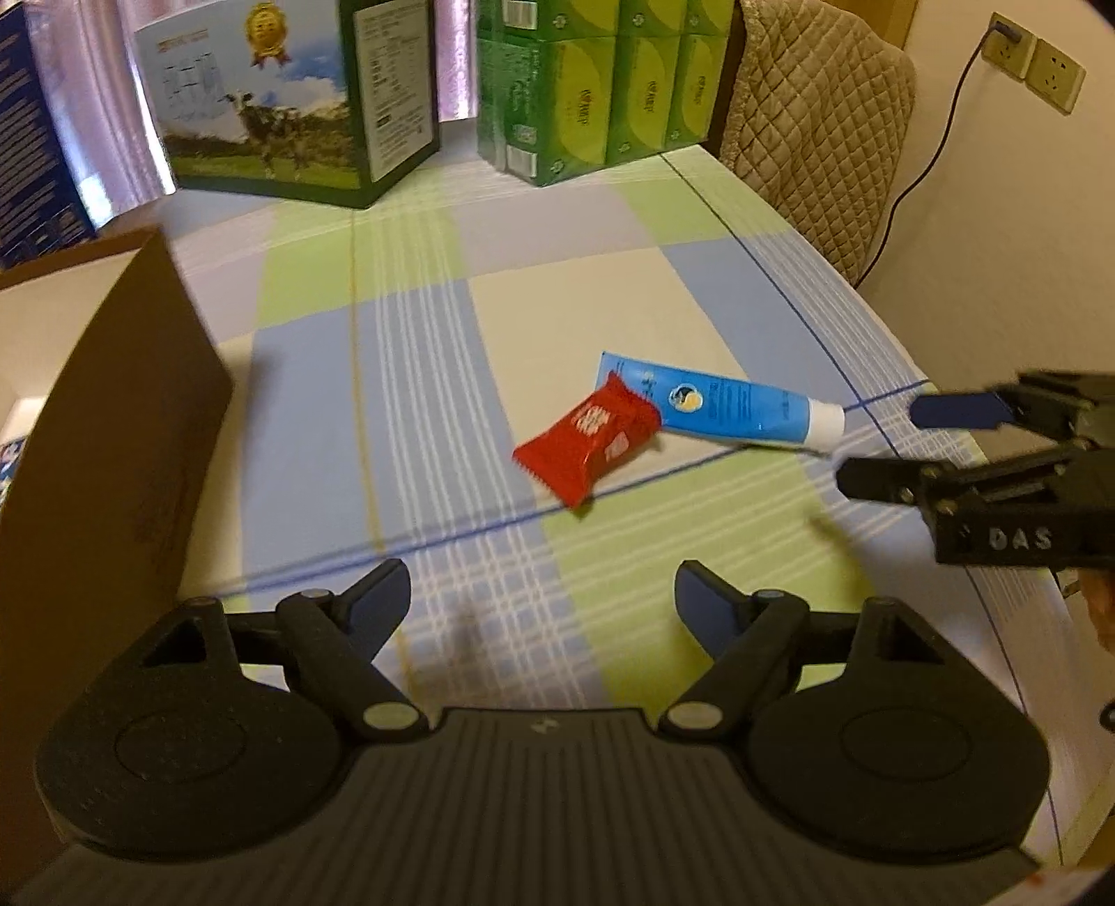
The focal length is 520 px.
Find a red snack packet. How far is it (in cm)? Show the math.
Pixel: (589, 450)
Edge pixels: (543, 484), (639, 393)
Apparent span = sqrt((639 - 543)^2 + (484 - 393)^2) = 132 px
Actual span ≈ 6.4 cm
Distance from the camera = focal length * actual span / apparent span = 520 * 6.4 / 132 = 25.2 cm
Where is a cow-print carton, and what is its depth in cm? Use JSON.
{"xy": [279, 98], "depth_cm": 29.9}
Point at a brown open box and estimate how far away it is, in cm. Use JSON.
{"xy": [105, 447], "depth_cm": 15.3}
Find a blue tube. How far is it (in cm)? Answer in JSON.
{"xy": [725, 406], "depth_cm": 26.8}
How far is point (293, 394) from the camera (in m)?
0.271
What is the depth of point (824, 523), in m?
0.244
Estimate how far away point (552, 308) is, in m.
0.318
